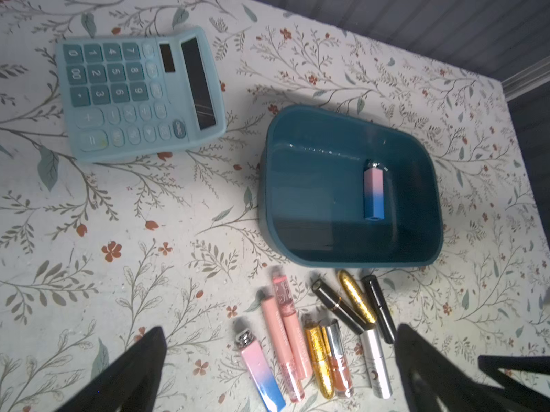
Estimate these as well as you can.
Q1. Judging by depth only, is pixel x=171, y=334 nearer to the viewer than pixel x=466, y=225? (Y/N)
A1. Y

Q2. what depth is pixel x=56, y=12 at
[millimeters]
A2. 243 millimeters

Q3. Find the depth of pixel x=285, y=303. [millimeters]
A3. 257 millimeters

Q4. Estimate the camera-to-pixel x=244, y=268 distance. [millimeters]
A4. 262 millimeters

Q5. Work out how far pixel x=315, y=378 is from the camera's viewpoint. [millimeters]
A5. 258 millimeters

